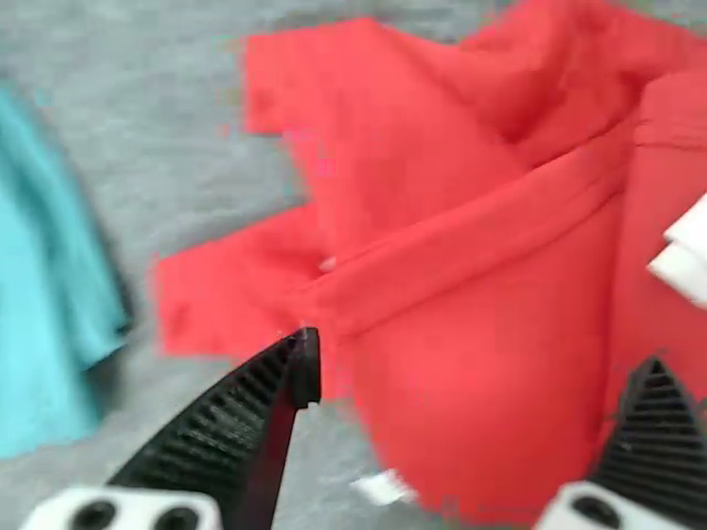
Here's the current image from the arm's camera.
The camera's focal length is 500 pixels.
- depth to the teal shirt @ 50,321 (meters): 0.155
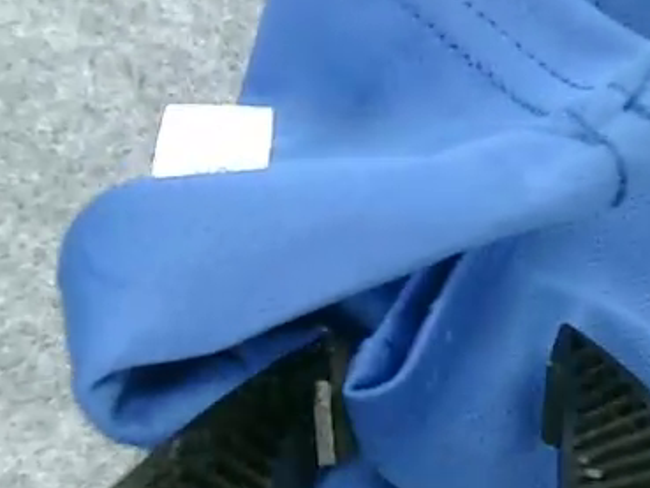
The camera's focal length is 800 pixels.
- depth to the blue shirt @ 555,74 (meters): 0.133
